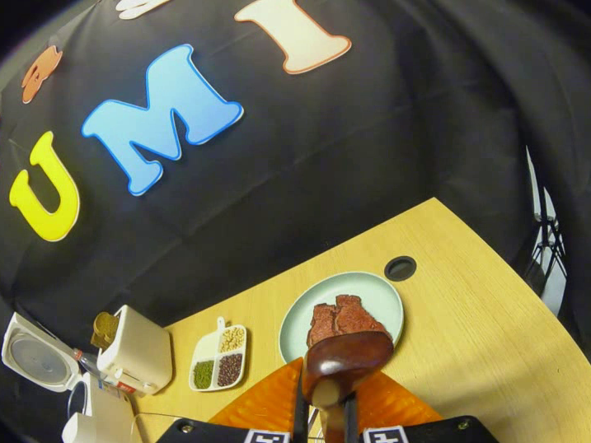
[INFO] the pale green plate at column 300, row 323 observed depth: 41.2 cm
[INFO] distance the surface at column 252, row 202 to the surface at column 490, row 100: 59.7 cm
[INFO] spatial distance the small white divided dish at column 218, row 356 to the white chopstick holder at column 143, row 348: 19.2 cm
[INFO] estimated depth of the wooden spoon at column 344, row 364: 7.2 cm
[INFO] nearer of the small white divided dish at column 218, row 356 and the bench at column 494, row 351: The bench
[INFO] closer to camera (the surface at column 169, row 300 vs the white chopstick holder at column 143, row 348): The white chopstick holder at column 143, row 348
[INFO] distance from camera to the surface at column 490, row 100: 39.4 cm
